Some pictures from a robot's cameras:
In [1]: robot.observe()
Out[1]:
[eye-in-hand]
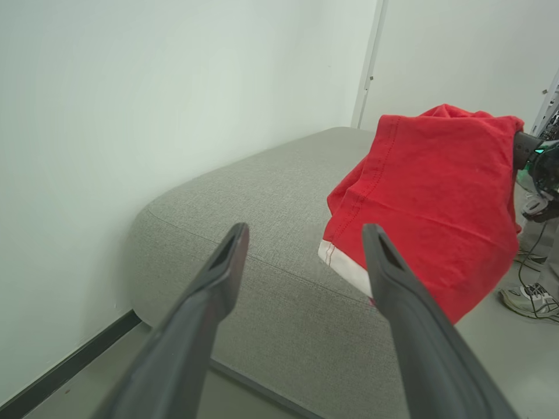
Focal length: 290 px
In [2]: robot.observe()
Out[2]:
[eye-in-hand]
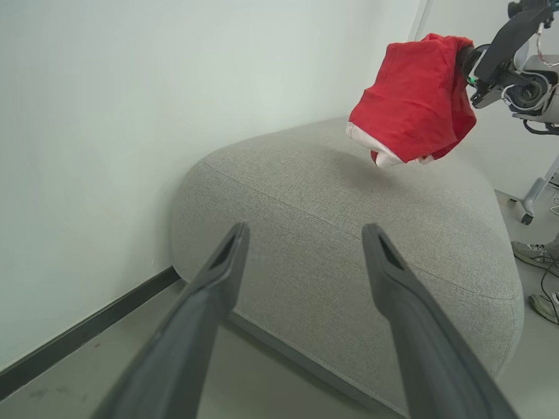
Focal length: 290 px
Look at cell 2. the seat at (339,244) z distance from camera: 0.37 m.
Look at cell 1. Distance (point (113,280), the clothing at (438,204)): 0.60 m.
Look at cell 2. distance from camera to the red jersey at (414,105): 0.36 m.
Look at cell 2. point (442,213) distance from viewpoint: 0.41 m.
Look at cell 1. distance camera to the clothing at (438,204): 0.21 m.
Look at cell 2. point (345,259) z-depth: 0.36 m.
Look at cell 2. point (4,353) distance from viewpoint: 0.40 m.
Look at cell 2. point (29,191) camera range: 0.35 m.
